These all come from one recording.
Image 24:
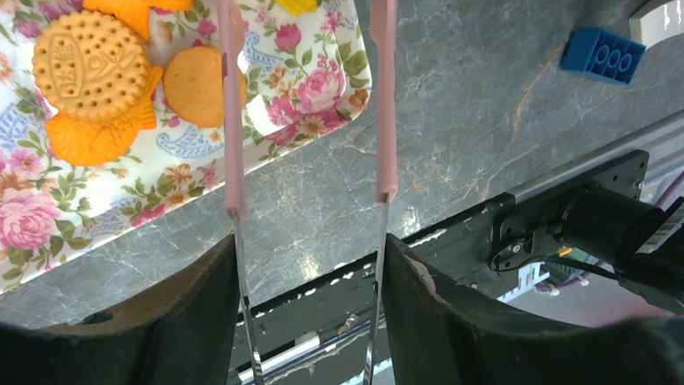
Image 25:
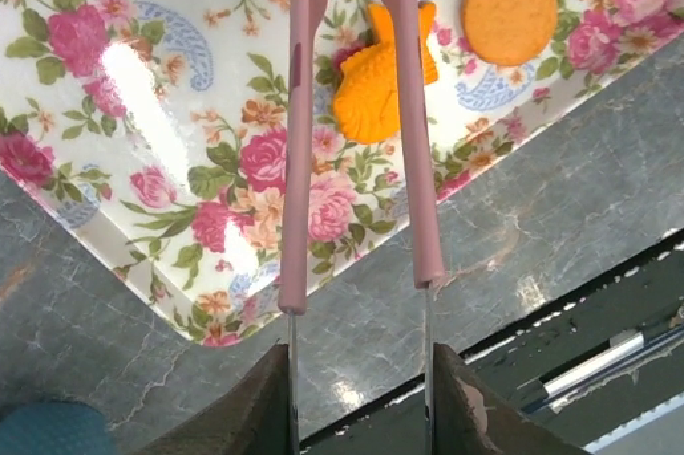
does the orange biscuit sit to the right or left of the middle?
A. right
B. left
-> A
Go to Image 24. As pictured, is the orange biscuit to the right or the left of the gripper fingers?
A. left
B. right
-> A
